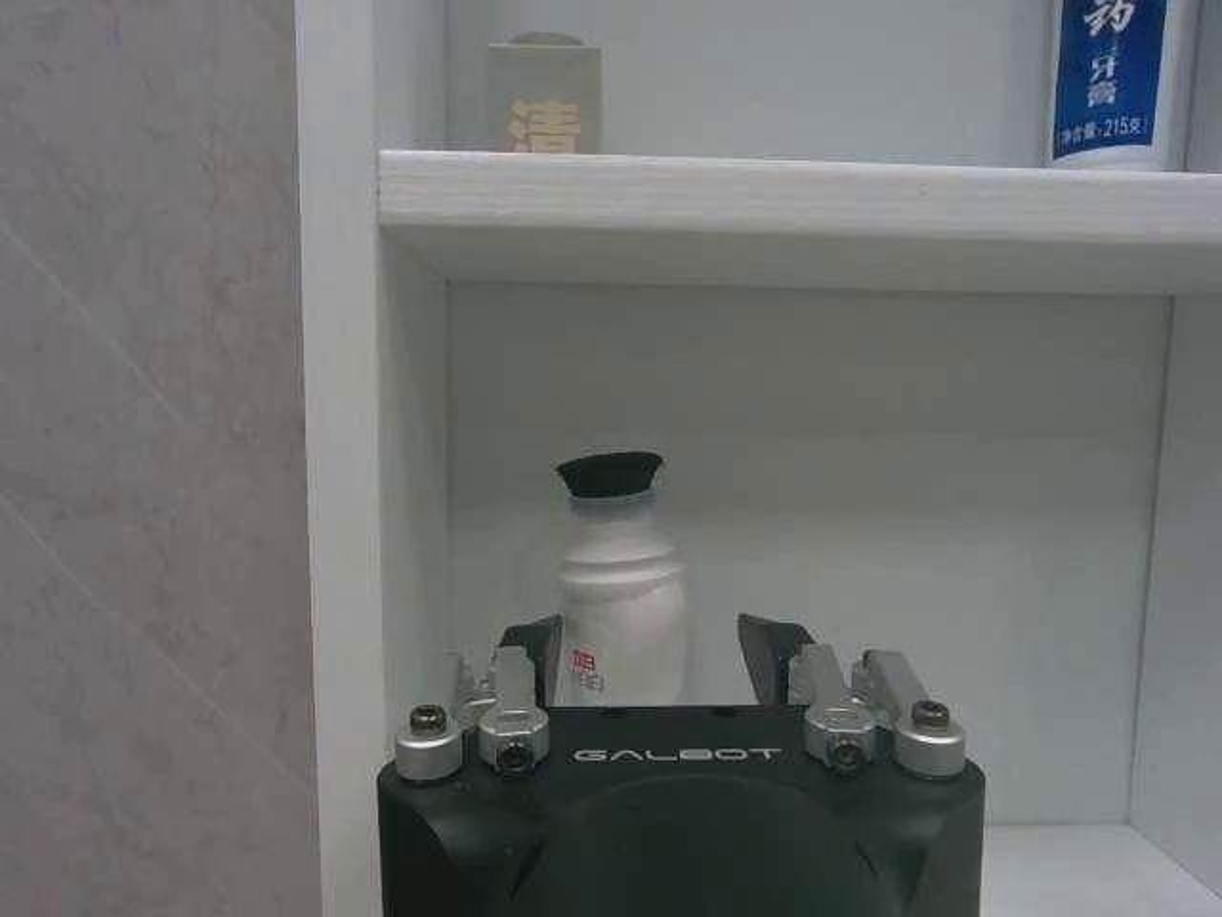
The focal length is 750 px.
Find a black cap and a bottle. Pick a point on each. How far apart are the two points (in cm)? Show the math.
Black cap: pixel (604, 476), depth: about 20.7 cm
Bottle: pixel (621, 572), depth: about 20.6 cm
Difference in the image plane: about 2.7 cm
Depth difference = 20.7 - 20.6 = 0.1 cm
Distance = sqrt(difference in the image plane^2 + depth difference^2) = sqrt(2.7^2 + 0.1^2) = 2.7 cm
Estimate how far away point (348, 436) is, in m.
0.170
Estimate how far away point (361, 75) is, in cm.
16.2
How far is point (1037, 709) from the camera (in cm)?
28.7
